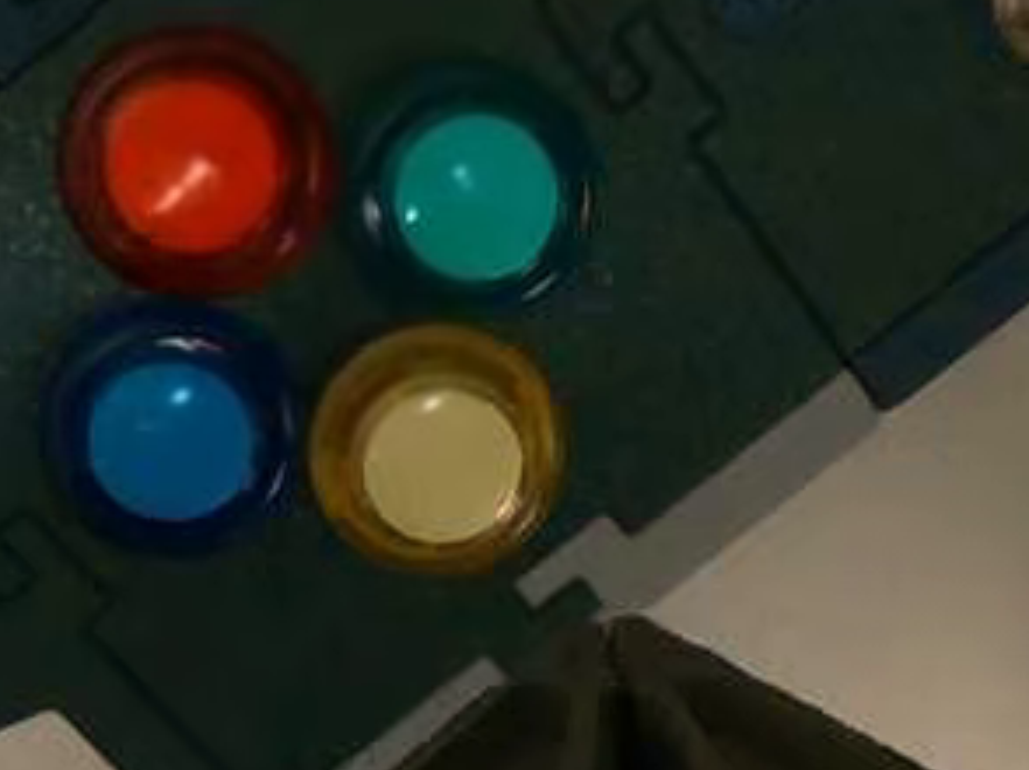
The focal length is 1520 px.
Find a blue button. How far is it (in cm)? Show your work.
Location: (169, 439)
Opposite edges: (85, 442), (257, 442)
Span in the image = 257 - 85 = 172 px
Physical span: about 2.1 cm
Depth = focal length * physical span / span in the image = 1520 * 2.1 / 172 = 18.6 cm
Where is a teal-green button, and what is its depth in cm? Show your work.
Location: (477, 187)
Opposite edges: (415, 137), (539, 261)
Span in the image = sqrt((539 - 415)^2 + (261 - 137)^2) = 175 px
Physical span: about 2.1 cm
Depth = focal length * physical span / span in the image = 1520 * 2.1 / 175 = 18.2 cm
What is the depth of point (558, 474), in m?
0.200
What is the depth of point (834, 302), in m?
0.203
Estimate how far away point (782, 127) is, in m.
0.196
